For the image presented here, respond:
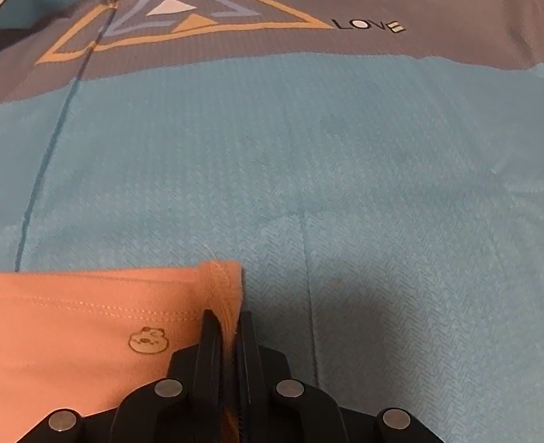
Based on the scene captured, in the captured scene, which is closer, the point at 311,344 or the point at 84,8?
the point at 311,344

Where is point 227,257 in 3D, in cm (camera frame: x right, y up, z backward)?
(-1.7, -1.4, -13.0)

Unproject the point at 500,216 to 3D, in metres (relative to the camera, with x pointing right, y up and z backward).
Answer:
(0.112, 0.004, -0.142)

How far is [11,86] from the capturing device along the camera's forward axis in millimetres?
205

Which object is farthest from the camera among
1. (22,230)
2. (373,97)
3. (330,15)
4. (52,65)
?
(330,15)

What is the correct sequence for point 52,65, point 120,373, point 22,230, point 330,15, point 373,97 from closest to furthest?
point 120,373
point 22,230
point 373,97
point 52,65
point 330,15

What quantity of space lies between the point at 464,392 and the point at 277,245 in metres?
0.093

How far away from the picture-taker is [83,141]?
166 mm

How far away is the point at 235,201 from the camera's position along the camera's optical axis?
5.67 inches

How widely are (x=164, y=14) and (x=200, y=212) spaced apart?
0.219 meters

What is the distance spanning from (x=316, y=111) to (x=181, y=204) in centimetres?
8.7

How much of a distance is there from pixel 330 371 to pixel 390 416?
41 millimetres

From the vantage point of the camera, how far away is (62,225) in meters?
0.137

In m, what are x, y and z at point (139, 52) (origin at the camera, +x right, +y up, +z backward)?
(-0.092, 0.123, -0.216)

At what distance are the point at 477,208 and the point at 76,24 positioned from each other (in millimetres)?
341

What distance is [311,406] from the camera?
7.0 cm

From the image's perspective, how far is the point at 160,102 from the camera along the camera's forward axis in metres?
0.183

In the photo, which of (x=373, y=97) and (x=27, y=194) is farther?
(x=373, y=97)

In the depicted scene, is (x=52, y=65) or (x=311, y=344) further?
(x=52, y=65)

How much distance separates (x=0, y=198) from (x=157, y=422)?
0.160m

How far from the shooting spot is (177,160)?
157 millimetres

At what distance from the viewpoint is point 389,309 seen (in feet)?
0.390

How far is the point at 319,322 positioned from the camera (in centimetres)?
11.7
